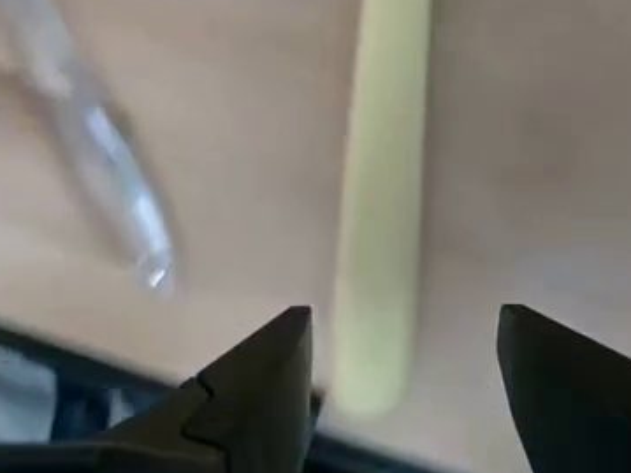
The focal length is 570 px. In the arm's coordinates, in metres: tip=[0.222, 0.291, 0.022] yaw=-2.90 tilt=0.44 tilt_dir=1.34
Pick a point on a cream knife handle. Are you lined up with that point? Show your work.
Cream knife handle: pixel (382, 174)
Spot straight below the gripper: (423, 229)
Error right in the picture ~ -0.010 m
Error up in the picture ~ 0.014 m
Picture right, in the arm's axes = (cos(yaw), sin(yaw)) = (cos(-2.90), sin(-2.90)) = (-0.971, -0.239)
Picture up, in the arm's axes = (-sin(yaw), cos(yaw)) = (0.239, -0.971)
Move = error right * picture right + error up * picture up = -0.010 * (-0.971, -0.239) + 0.014 * (0.239, -0.971) = (0.013, -0.011) m
Goal = tip + move = (0.222, 0.291) + (0.013, -0.011) = (0.235, 0.280) m
Length of the move = sqrt(0.013**2 + (-0.011)**2) = 0.017 m
Lined up (within 0.02 m)? 0.017 < 0.02, so yes
